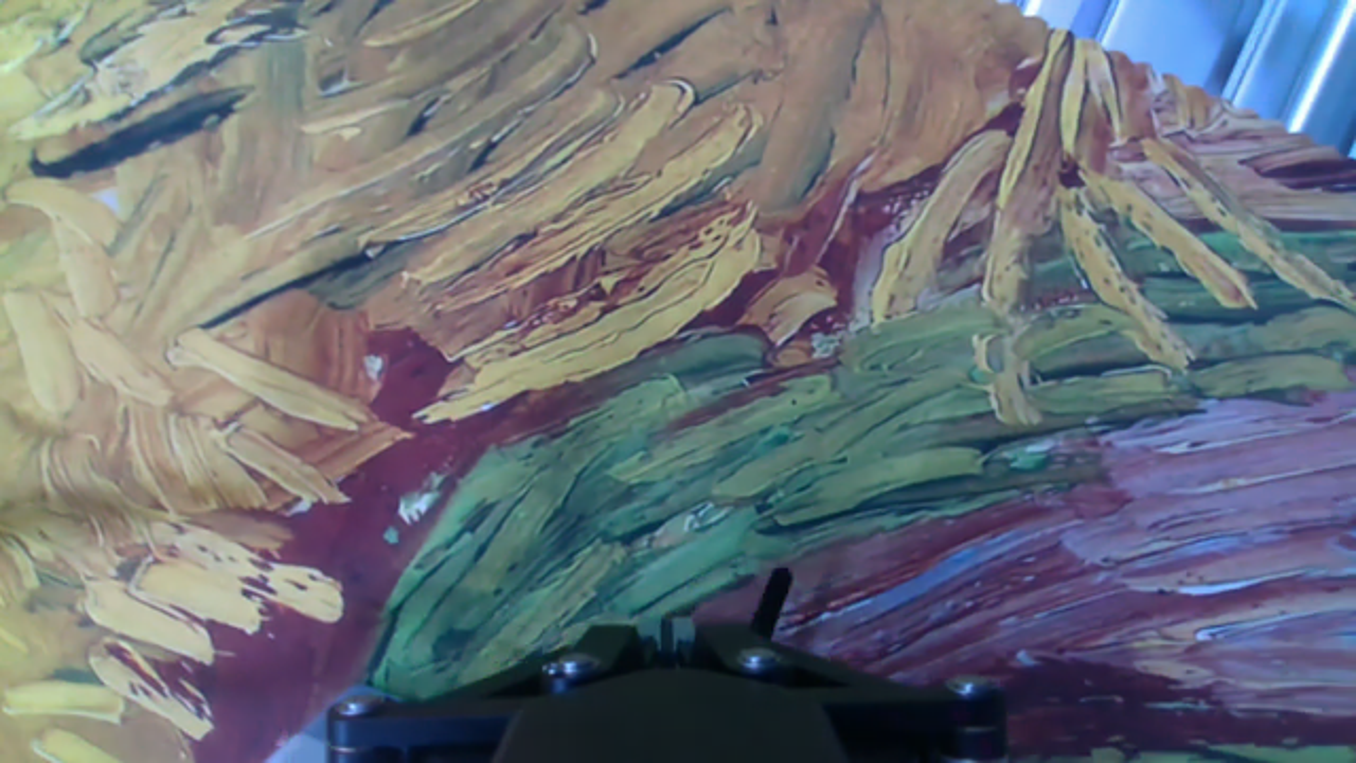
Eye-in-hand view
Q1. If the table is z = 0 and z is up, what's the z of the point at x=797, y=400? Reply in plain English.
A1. Its height is 0.0 centimetres.

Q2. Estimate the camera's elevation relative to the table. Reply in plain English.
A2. The camera is at 26.3 centimetres.

